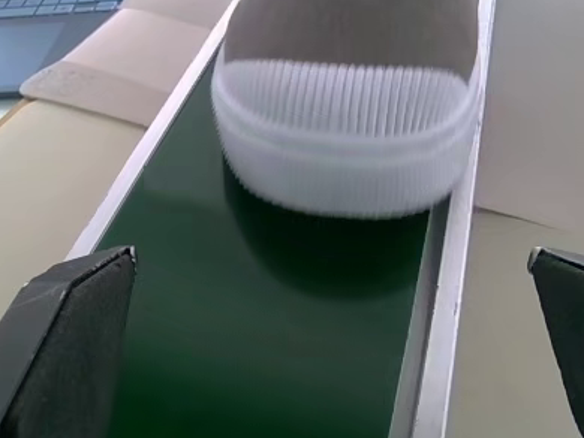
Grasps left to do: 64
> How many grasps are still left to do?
64 grasps
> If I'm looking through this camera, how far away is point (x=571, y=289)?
9.2cm
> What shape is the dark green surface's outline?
a long rectangle
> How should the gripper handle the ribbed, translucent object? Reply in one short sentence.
Grip it gently by its sides so that it isn't crushed.
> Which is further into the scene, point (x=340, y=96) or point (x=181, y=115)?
point (x=181, y=115)
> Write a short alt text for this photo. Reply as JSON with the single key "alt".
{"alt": "A ribbed, whitish translucent object above a dark green panel with pale edges, between two dark gripper fingers"}
